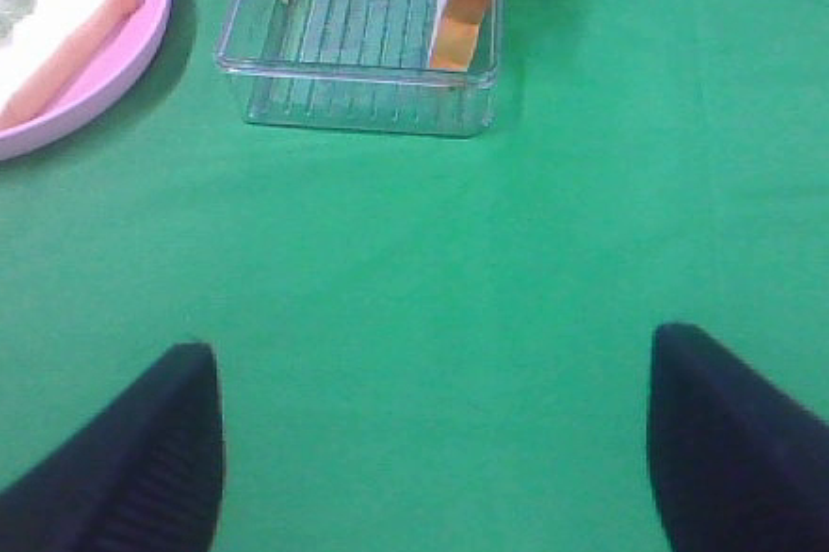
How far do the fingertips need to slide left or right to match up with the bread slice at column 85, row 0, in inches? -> 6.6 inches to the left
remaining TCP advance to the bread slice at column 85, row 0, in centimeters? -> 38.9 centimeters
